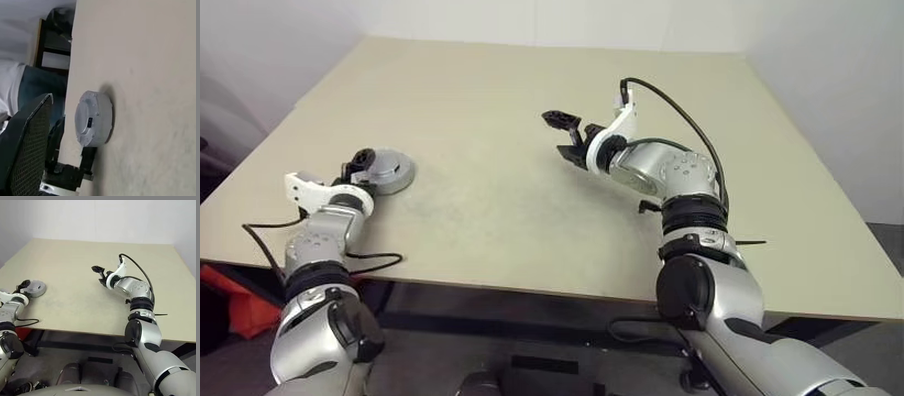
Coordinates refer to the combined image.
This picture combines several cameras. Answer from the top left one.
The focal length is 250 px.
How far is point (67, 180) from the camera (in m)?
0.37
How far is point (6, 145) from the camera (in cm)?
7.0
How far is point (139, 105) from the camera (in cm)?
30.4
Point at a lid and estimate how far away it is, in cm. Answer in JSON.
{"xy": [93, 117], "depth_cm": 36.9}
